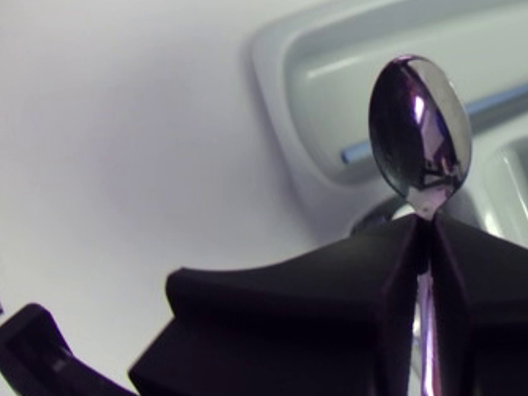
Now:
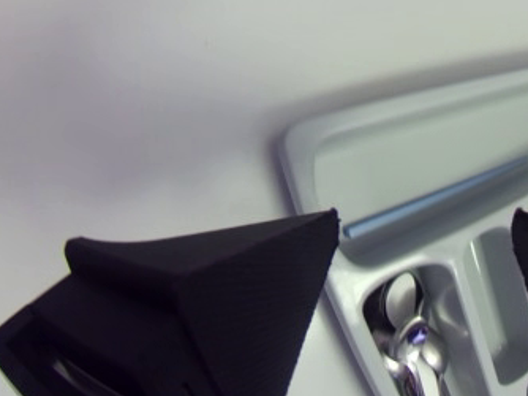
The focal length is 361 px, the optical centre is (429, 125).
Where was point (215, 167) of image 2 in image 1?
[201, 96]
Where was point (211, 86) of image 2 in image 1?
[198, 22]
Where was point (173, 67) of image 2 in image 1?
[164, 13]
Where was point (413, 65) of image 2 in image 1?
out of view
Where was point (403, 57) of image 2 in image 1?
out of view
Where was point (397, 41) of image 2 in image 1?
out of view
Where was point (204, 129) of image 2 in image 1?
[192, 62]
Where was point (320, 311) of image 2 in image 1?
hidden
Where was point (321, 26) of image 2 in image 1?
out of view
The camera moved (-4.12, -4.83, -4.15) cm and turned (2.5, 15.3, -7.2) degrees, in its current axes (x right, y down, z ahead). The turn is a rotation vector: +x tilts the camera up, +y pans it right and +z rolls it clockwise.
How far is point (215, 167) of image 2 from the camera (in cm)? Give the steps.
Same point in image 1: (201, 96)
Lens distortion: too large to triangulate
Depth ≈ 16.6 cm
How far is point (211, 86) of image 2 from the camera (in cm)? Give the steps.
Same point in image 1: (198, 22)
Lens distortion: too large to triangulate
Depth ≈ 17.1 cm
